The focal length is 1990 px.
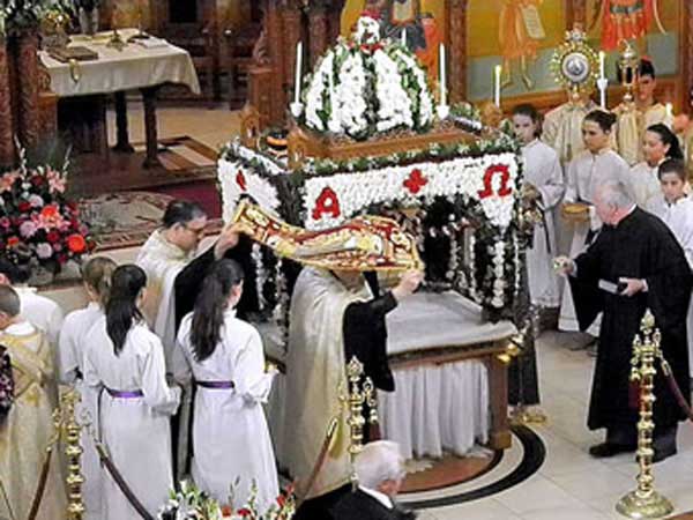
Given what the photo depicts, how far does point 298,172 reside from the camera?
38.4 feet

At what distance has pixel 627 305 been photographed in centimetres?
1239

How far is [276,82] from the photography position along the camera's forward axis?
1653 centimetres

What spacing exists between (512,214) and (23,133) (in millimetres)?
4034

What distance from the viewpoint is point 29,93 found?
1438cm

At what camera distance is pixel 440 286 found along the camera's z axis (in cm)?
1323

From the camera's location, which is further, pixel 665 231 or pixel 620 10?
pixel 620 10

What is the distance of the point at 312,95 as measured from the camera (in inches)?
469

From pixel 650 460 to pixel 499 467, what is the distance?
3.76ft

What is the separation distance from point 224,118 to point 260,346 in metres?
10.4

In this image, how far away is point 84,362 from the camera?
10.9 metres

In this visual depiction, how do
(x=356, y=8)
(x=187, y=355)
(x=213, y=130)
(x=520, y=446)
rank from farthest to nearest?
(x=213, y=130) → (x=356, y=8) → (x=520, y=446) → (x=187, y=355)

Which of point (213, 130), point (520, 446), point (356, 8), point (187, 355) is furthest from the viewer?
point (213, 130)

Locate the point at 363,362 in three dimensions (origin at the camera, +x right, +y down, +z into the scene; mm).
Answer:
(97, 591, 11492)

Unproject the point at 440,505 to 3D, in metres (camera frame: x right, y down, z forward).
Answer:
(0.57, 1.48, 12.01)

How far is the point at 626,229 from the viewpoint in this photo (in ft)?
40.4

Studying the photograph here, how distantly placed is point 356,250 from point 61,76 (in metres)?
7.24

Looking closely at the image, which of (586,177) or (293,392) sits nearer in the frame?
(293,392)

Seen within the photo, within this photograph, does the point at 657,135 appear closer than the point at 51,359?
No

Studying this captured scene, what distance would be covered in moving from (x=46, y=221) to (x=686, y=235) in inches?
170

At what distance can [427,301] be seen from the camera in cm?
1306

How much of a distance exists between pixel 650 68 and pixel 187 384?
6227 mm

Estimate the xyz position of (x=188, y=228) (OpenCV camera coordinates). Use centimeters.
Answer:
(-92, -19, 1165)
